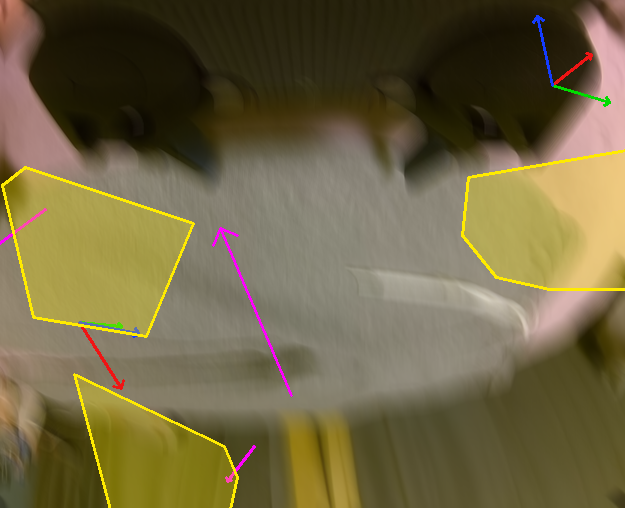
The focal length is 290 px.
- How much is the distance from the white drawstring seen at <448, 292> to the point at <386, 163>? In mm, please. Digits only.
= 147
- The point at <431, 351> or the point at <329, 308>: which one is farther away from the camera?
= point at <431, 351>
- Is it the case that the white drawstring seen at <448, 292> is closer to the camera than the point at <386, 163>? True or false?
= false
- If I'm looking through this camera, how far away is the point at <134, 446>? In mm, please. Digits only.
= 920
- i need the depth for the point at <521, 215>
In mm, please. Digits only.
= 200
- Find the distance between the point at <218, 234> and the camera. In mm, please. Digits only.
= 193
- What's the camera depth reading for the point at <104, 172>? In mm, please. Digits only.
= 156
